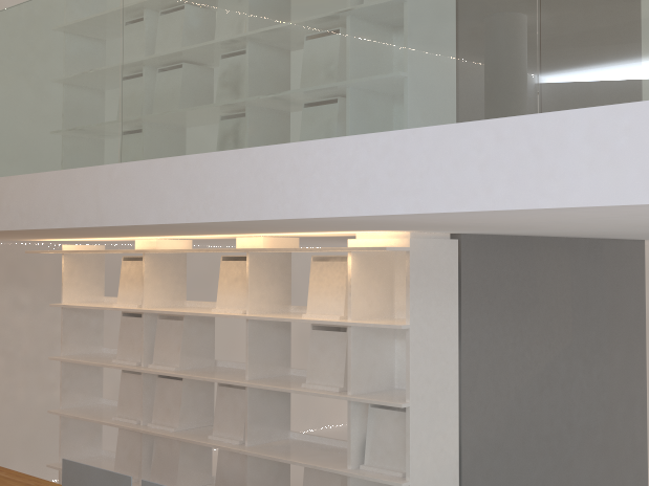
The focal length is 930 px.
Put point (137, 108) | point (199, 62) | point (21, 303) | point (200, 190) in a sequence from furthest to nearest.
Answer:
point (21, 303), point (137, 108), point (199, 62), point (200, 190)

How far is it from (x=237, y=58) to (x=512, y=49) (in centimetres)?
108

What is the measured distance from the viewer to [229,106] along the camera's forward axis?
309 centimetres

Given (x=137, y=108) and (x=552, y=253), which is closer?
(x=137, y=108)

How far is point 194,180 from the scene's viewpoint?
3031 mm

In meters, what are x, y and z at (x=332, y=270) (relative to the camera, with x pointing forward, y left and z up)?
(4.38, -0.04, -0.13)

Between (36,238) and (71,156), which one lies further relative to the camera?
(36,238)

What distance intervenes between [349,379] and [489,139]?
2160 mm

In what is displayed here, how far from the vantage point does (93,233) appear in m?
4.26

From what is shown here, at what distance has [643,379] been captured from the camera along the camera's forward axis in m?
5.48

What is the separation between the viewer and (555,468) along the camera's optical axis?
4753mm

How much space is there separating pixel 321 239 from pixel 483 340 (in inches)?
59.5

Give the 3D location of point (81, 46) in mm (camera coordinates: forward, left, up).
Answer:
(3738, 961, 780)

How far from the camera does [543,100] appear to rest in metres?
2.24

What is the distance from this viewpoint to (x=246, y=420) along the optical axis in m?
4.72

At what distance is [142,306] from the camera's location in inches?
214

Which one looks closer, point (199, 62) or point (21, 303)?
point (199, 62)

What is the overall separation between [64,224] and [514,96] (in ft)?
6.44

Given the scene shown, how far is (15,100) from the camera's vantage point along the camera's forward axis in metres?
4.10

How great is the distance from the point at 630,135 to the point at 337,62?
1043mm

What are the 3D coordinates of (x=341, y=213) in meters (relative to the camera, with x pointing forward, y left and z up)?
(2.57, -0.05, 0.08)

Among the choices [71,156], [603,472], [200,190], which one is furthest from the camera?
[603,472]

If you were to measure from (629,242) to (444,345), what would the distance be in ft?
6.11
